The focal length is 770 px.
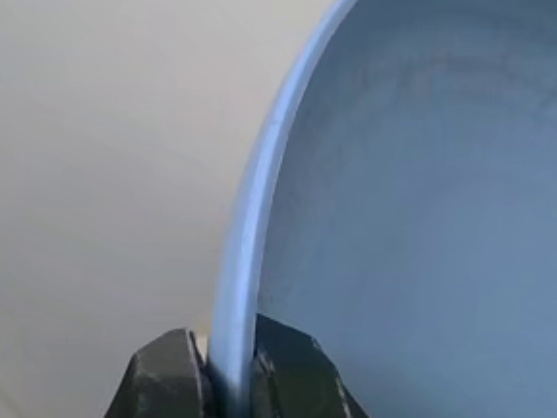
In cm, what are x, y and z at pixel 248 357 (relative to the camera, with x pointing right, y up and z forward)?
(-0.3, -1.5, 7.9)

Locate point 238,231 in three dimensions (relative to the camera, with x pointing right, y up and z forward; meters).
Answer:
(-0.005, -0.003, 0.087)

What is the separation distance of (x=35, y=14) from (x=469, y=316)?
79.8cm

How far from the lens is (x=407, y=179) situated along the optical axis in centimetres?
14.9

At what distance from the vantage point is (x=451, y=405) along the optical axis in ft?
0.460

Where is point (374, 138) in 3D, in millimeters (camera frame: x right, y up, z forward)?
(16, 12, 141)

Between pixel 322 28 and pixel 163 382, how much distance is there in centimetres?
5.9

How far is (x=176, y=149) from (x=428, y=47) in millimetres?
737

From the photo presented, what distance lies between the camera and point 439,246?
0.154 meters

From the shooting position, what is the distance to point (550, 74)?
180 millimetres

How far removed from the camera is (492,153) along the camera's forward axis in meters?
0.171

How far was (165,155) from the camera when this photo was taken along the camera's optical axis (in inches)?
34.79

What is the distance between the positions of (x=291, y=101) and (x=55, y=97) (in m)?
0.862

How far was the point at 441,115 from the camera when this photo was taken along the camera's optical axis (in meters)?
0.158

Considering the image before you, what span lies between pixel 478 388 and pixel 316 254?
4.6cm

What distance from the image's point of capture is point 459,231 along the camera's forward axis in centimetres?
15.9

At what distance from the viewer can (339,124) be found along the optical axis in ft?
0.435
